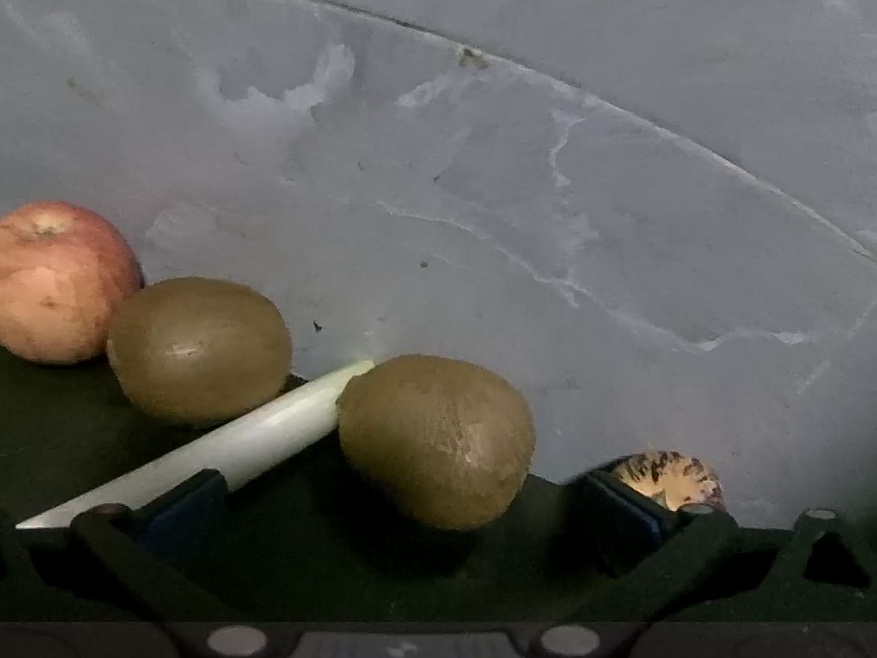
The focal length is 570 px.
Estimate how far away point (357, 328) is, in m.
0.213
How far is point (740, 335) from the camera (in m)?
0.167
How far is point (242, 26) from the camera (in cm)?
14.9
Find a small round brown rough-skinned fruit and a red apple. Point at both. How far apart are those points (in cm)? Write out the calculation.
Small round brown rough-skinned fruit: pixel (438, 431), depth ≈ 17.3 cm
Red apple: pixel (55, 268), depth ≈ 17.9 cm
Offset in the image plane ≈ 14.8 cm
Depth offset = 17.9 - 17.3 = 0.6 cm
Straight-line distance = √(offset in the image plane² + depth offset²) = √(14.8² + 0.6²) = 14.8 cm
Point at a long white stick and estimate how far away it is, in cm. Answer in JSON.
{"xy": [251, 441], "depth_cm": 17.6}
